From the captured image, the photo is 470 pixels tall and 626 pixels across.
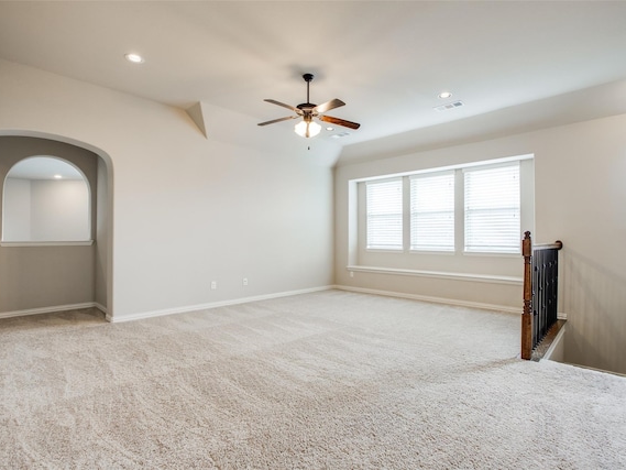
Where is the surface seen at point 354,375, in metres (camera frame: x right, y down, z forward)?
(0.36, 1.18, 2.82)

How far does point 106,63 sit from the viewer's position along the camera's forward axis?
3826mm

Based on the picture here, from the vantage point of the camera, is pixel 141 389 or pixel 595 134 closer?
pixel 141 389

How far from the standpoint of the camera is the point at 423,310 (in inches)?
204

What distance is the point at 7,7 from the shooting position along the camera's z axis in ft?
9.49

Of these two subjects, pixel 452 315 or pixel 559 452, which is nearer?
pixel 559 452

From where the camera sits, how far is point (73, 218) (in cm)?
974

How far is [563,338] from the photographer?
4.29m

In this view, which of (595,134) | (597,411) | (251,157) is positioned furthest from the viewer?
(251,157)

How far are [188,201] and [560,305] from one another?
18.3 ft

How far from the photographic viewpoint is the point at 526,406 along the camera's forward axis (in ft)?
7.42

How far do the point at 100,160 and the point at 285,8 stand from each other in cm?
461

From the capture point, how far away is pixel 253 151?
610 cm

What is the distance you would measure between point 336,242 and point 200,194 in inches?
128

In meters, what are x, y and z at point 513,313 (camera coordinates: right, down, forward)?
(3.00, 1.17, 4.92)

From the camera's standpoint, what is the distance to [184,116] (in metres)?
5.22

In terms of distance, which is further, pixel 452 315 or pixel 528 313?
pixel 452 315

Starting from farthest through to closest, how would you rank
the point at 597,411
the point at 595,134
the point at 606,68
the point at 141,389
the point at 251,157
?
the point at 251,157, the point at 595,134, the point at 606,68, the point at 141,389, the point at 597,411

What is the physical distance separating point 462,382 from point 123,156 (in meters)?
4.83

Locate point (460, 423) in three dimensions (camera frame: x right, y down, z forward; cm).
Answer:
(93, 118, 208)

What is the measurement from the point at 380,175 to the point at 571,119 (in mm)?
3239

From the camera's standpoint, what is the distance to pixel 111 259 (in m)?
4.65

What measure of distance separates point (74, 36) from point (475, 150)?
17.7 feet
